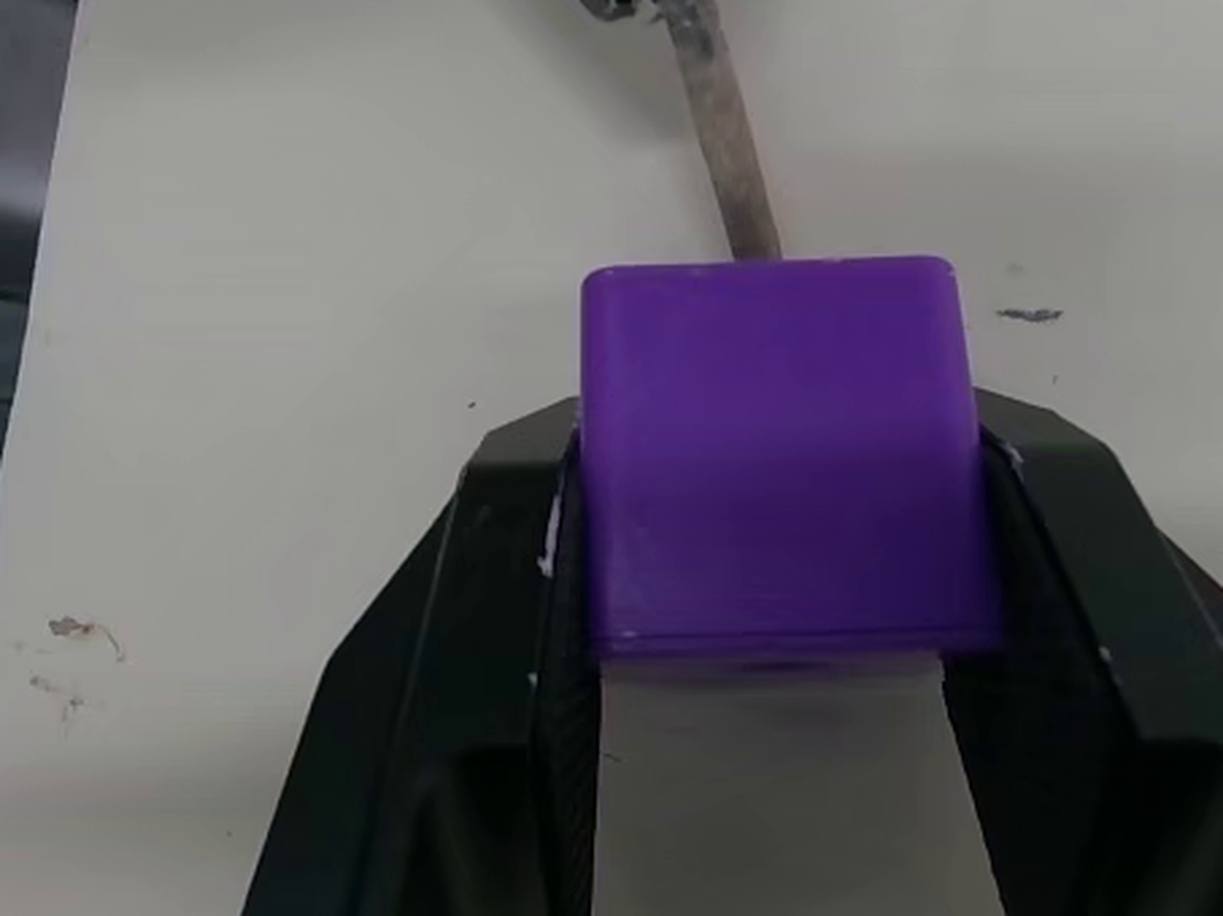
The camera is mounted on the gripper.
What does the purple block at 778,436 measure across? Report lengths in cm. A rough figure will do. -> About 3 cm.
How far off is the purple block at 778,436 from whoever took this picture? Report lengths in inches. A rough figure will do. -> About 3 in.
